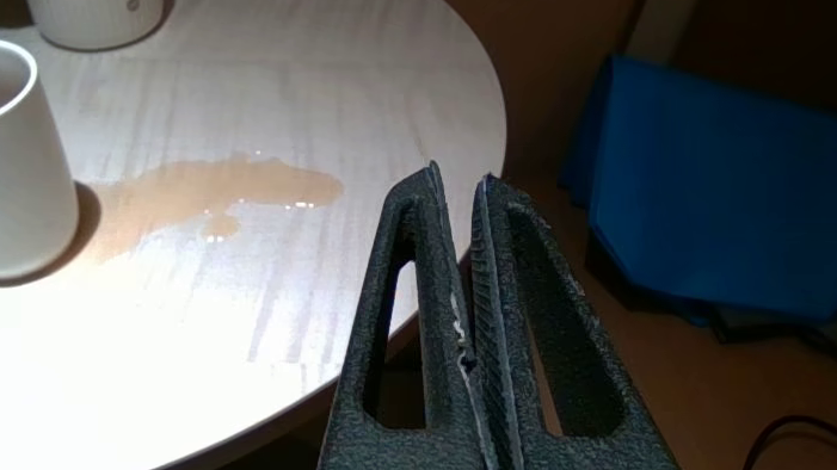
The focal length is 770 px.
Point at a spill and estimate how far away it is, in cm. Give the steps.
Pixel: (189, 191)
Edges: (102, 217), (336, 179)
Apparent size = √((336 − 102)² + (217 − 179)²) = 237 px
True size ≈ 13.2 cm
Depth = focal length × true size / apparent size = 770 × 13.2 / 237 = 42.9 cm
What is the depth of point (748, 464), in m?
0.64
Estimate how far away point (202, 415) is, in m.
0.33
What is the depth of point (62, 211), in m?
0.38
